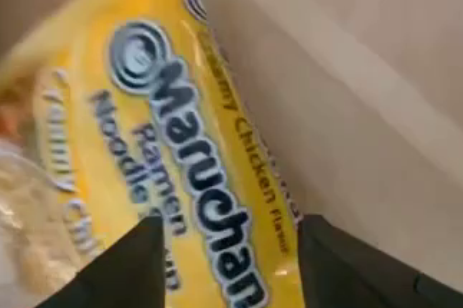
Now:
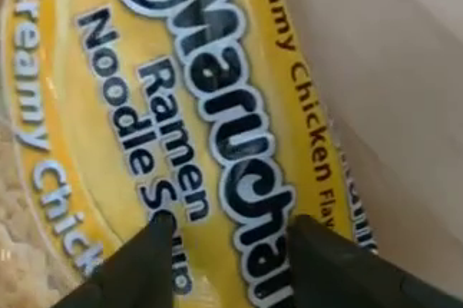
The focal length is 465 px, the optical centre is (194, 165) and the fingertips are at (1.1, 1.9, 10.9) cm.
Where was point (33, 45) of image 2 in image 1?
[60, 119]
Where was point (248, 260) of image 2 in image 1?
[218, 265]
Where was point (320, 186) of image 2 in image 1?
[269, 207]
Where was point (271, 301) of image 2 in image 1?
[240, 296]
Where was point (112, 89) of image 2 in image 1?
[116, 145]
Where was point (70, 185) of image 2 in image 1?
[91, 216]
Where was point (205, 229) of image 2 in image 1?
[185, 242]
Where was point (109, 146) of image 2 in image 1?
[117, 185]
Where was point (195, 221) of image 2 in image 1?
[178, 236]
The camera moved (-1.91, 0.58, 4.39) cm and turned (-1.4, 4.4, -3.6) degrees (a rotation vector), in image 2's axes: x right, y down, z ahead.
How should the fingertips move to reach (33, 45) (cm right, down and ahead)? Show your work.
Same point in image 1: (60, 119)
Lens distortion: small
Without the rotation = (60, 119) rotated by (1.4, -4.4, 3.6) degrees = (24, 96)
Shift in y = 96 - 45 = 51 px
Pixels from centre = 96 - 165 = -69 px
Depth = (focal length * move down - pixels from centre * move ahead) / shift = (465 * 0.58 - (-69) * 4.39) / 51 = (269.7 - (-302.91)) / 51 = 572.61 / 51 = 11.2 cm
Right of the camera = (x - centre x) * depth / focal length = (33 - 194) * 11.2 / 465 = -3.9 cm
Down from the camera = (y - centre y) * depth / focal length = (45 - 165) * 11.2 / 465 = -2.9 cm
From the fingertips = (right, down, depth) - fingertips = (-3.9, -2.9, 11.2) - (1.1, 1.9, 10.9) = (-5.0, -4.8, 0.3) cm
Would the fingertips close on that exact spot? no
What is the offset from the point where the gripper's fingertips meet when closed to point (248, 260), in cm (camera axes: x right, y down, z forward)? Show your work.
Same point in image 1: (218, 265)
Lens distortion: small
Without the rotation = (218, 265) rotated by (1.4, -4.4, 3.6) degrees = (176, 253)
Shift in x = 176 - 248 = -72 px
Pixels from centre = 176 - 194 = -18 px
Depth = (focal length * move right - pixels from centre * move ahead) / shift = (465 * (-1.91) - (-18) * 4.39) / (-72) = (-888.15 - (-79.02)) / (-72) = -809.13 / (-72) = 11.2 cm
Right of the camera = (x - centre x) * depth / focal length = (248 - 194) * 11.2 / 465 = 1.3 cm
Down from the camera = (y - centre y) * depth / focal length = (260 - 165) * 11.2 / 465 = 2.3 cm
From the fingertips = (right, down, depth) - fingertips = (1.3, 2.3, 11.2) - (1.1, 1.9, 10.9) = (0.2, 0.4, 0.3) cm
Would the fingertips close on that exact spot? yes
